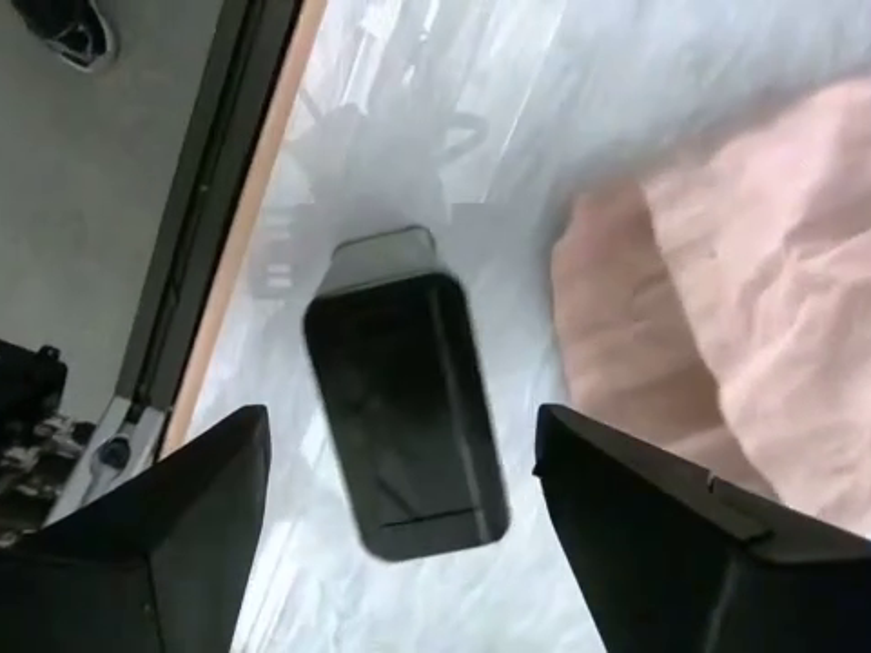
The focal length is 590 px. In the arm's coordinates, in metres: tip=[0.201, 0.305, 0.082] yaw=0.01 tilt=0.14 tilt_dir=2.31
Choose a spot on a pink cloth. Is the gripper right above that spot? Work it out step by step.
Pink cloth: at (739, 260)
Going straight down, the gripper lands at: (409, 317)
Error right in the picture ≈ 0.090 m
Error up in the picture ≈ 0.023 m
Picture right, in the arm's axes = (cos(yaw), sin(yaw)) = (cos(0.01), sin(0.01)) = (1.000, 0.010)
Picture up, in the arm's axes = (-sin(yaw), cos(yaw)) = (-0.010, 1.000)
Move = error right × picture right + error up × picture up = 0.090 × (1.000, 0.010) + 0.023 × (-0.010, 1.000) = (0.090, 0.024) m
Target = tip + move = (0.201, 0.305) + (0.090, 0.024) = (0.291, 0.329) m
Length of the move = √(0.090² + 0.024²) = 0.093 m
Lined up (within 0.02 m)? 0.093 ≥ 0.02, so no
